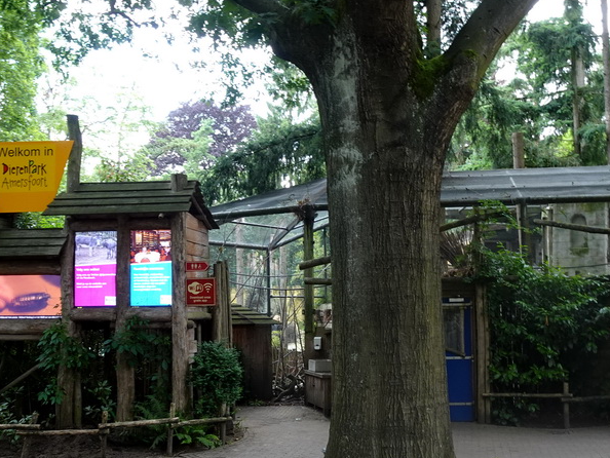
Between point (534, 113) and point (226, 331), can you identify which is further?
point (534, 113)

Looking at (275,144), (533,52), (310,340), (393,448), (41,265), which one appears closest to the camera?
(393,448)

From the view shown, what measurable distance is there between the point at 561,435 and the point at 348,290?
592 cm

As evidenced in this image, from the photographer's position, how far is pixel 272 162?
19.2m

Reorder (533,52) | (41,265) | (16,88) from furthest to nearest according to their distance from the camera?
(533,52) > (16,88) > (41,265)

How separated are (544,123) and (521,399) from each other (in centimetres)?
1847

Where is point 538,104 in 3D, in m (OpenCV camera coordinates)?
(8.82, -4.71, 28.87)

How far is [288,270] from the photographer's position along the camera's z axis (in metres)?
28.4

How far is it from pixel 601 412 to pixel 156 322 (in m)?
7.46

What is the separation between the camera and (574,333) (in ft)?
40.4

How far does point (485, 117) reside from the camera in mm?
19175

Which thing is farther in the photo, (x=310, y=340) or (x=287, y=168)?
(x=287, y=168)

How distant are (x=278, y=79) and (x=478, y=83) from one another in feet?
20.9

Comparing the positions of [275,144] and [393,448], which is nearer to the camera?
[393,448]

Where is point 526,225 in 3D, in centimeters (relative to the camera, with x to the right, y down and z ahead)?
(409, -7, 1403)

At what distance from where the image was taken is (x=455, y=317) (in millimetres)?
12842

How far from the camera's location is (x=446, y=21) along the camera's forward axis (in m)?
15.1

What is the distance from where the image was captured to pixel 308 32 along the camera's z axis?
24.0ft

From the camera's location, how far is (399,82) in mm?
6978

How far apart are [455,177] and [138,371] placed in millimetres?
7332

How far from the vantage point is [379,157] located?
6913 millimetres

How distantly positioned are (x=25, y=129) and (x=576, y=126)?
17.7 meters

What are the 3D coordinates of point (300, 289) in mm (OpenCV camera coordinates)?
(-120, 1718, 21970)
